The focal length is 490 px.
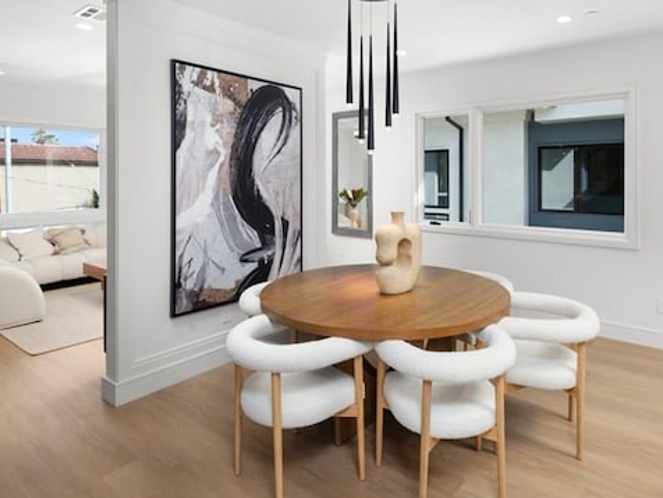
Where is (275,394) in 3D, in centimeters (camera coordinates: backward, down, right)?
(-196, 57, -22)

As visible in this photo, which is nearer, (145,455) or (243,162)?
(145,455)

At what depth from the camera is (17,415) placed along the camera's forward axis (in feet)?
9.94

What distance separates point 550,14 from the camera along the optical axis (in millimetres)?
3253

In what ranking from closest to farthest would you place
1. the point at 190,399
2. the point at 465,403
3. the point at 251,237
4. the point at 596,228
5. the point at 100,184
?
the point at 465,403 < the point at 190,399 < the point at 251,237 < the point at 596,228 < the point at 100,184

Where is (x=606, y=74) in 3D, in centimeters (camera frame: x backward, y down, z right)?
(-385, -144, 227)

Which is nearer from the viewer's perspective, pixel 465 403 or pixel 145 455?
pixel 465 403

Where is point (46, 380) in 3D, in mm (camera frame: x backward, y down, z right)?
(-3553, 901, -1945)

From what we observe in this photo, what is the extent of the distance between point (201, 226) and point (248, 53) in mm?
1364

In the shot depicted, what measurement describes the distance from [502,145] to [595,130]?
933 millimetres

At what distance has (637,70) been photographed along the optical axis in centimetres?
369

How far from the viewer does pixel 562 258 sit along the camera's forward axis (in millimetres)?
4209

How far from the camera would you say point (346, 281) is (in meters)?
2.91

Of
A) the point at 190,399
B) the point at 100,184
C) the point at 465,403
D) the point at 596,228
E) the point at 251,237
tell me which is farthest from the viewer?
the point at 100,184

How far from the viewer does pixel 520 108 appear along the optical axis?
442 centimetres

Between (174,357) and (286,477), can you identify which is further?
(174,357)

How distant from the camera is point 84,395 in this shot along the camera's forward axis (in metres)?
3.27

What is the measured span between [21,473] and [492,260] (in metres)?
3.88

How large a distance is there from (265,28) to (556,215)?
10.8 feet

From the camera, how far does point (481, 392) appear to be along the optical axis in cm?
204

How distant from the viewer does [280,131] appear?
13.1ft

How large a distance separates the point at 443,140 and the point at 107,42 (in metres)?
3.31

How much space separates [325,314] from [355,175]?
396 cm
